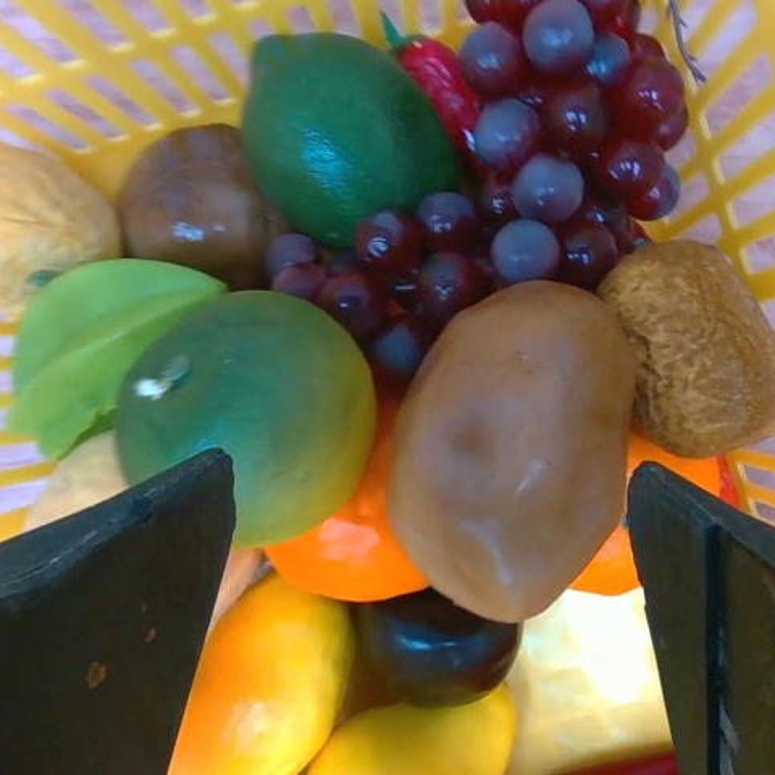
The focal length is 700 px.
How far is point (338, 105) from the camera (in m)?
0.216
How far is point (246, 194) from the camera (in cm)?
25.3
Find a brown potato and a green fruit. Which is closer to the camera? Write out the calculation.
Brown potato: at (512, 420), depth ≈ 16.9 cm
Green fruit: at (351, 157), depth ≈ 21.7 cm
Comparison: 16.9 < 21.7
Closer: brown potato
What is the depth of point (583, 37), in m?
0.194
